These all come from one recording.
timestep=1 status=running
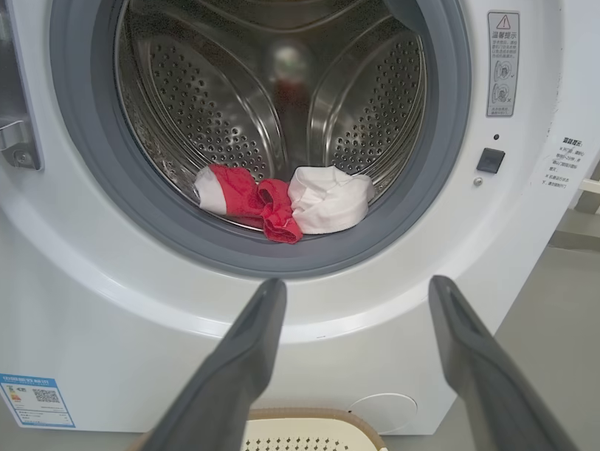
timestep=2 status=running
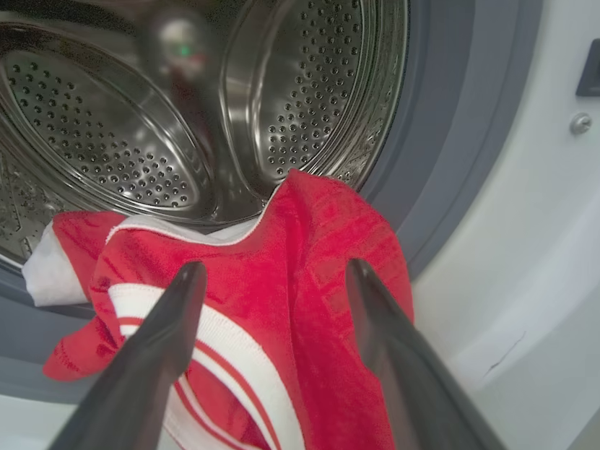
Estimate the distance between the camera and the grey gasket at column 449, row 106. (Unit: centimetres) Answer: Maybe 13.2cm.
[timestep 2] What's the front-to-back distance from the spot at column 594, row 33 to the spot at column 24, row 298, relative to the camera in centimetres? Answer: Just about 6.5cm.
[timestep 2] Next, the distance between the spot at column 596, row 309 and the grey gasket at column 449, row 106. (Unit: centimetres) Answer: Around 13.0cm, point to point.
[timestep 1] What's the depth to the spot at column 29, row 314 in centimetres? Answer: Somewhere near 38.6cm.
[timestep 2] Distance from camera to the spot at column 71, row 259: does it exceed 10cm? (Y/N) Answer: Y
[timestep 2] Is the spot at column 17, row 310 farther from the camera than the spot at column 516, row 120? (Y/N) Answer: Y
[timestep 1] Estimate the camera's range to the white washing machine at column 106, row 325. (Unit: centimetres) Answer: That's 39.1cm.
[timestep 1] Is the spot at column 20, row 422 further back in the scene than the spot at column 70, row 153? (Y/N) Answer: Y
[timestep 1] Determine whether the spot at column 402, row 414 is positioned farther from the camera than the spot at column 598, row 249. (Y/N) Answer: N
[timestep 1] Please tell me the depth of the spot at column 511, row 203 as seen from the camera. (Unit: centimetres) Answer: Looks like 31.9cm.
